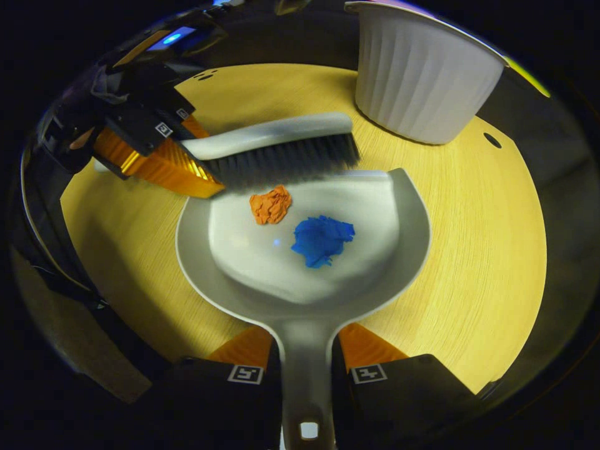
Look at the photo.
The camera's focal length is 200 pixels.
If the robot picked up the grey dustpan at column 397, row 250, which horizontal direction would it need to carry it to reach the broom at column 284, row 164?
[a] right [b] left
b
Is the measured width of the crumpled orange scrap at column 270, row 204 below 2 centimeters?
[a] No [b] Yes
a
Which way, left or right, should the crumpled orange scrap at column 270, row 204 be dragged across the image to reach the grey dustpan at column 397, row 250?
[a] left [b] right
b
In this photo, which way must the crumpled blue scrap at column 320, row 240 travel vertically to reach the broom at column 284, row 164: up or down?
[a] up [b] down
a
